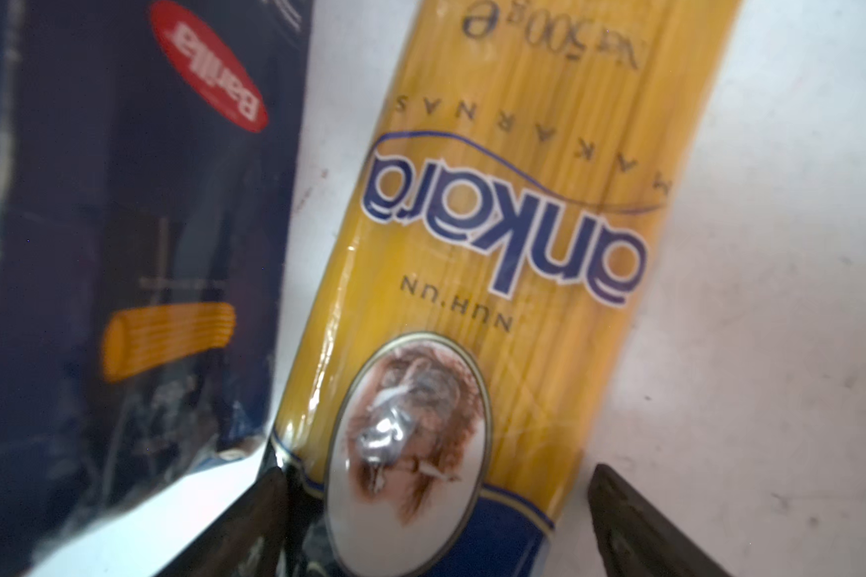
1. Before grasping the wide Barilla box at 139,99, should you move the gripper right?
No.
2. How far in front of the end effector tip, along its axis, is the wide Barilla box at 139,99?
Roughly 1.3 centimetres.
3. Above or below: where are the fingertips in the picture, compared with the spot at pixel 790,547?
Above.
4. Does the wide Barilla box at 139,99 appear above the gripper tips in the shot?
Yes.
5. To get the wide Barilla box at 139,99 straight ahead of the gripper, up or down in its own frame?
Up.
